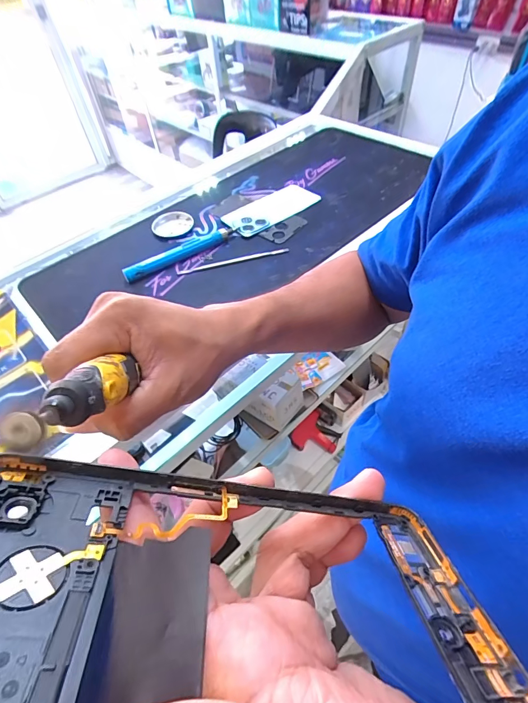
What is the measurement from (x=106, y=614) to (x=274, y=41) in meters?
1.731

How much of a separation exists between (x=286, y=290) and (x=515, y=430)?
0.698 ft

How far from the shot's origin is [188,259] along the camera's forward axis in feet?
1.736

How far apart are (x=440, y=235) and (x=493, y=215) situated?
1.52 inches

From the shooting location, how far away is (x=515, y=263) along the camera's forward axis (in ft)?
0.623

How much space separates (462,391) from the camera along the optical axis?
0.193 meters

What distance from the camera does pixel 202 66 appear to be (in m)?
1.852

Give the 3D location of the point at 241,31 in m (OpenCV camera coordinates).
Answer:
(-0.081, -1.177, 1.343)

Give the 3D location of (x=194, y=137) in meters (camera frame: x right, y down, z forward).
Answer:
(-0.382, -1.172, 2.003)

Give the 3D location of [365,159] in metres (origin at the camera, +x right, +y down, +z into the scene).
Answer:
(0.190, -0.360, 0.685)

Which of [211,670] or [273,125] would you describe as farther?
[273,125]

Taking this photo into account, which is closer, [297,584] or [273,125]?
[297,584]

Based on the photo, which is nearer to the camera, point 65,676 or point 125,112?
point 65,676

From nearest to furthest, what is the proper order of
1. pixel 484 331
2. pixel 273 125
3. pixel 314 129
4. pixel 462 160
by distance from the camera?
1. pixel 484 331
2. pixel 462 160
3. pixel 314 129
4. pixel 273 125

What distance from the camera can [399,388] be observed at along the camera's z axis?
9.53 inches

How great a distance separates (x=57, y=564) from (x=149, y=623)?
29 mm

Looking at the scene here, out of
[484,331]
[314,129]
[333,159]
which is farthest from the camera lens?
[314,129]

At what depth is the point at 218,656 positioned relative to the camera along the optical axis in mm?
97

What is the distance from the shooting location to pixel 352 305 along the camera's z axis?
14.42 inches

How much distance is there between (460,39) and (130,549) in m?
2.599

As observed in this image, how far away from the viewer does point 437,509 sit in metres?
0.210

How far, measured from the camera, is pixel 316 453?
3.682ft
